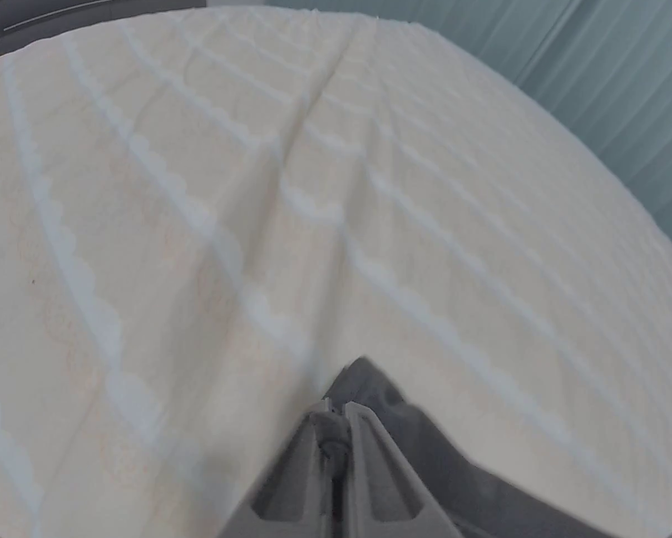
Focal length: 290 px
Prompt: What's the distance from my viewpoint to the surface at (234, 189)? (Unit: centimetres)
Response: 16.0

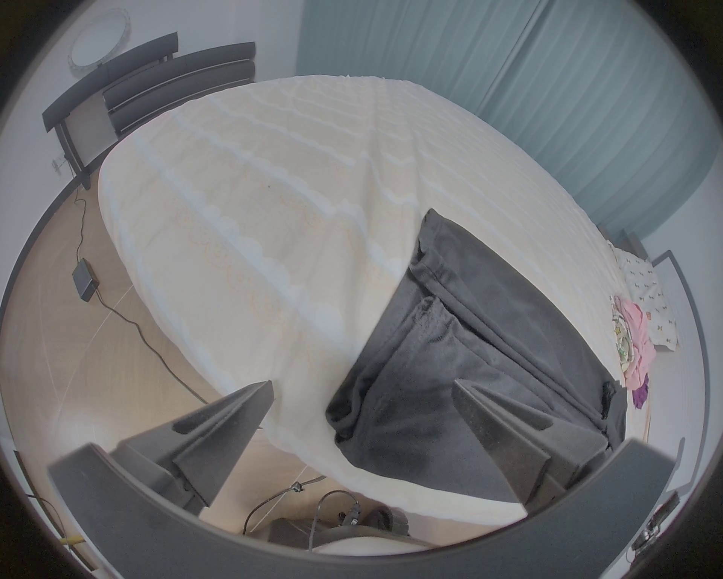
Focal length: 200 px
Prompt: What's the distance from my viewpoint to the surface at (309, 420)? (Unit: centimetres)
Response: 10.0

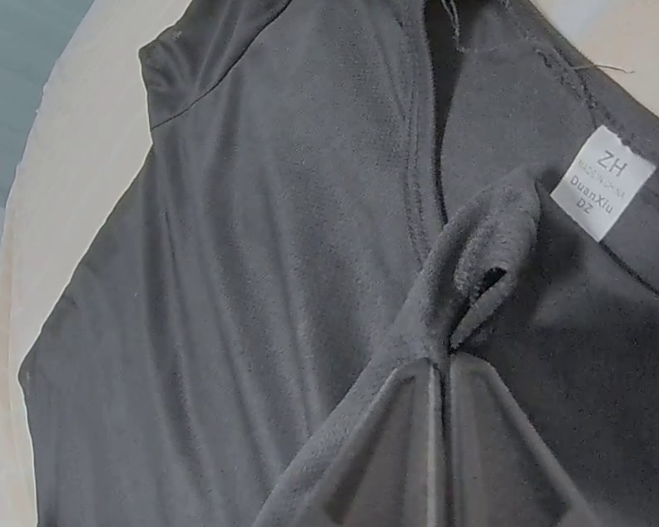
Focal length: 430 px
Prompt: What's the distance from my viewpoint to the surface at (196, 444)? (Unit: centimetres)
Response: 20.2

